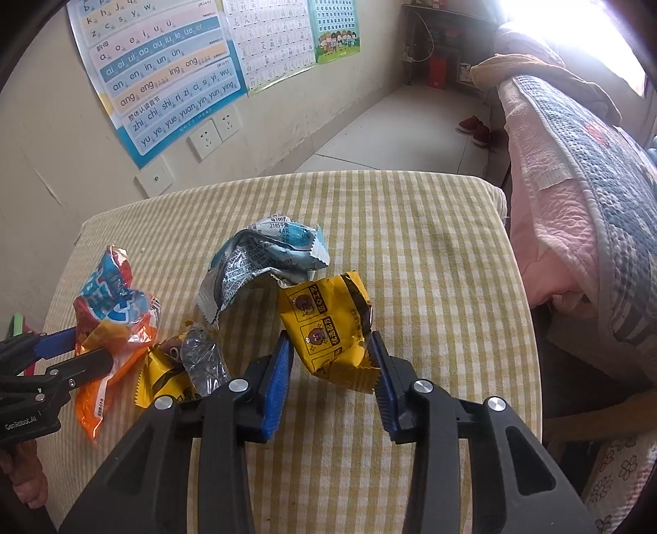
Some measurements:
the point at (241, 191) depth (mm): 218
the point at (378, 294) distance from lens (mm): 150
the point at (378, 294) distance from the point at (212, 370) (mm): 106
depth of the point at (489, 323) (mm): 130
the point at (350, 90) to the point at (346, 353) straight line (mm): 1336
